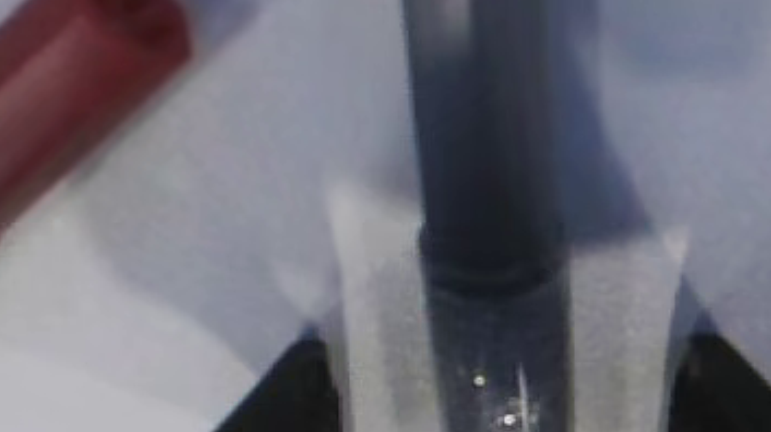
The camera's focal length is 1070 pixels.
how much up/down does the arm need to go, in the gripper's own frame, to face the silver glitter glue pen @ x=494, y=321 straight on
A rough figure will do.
2 cm up
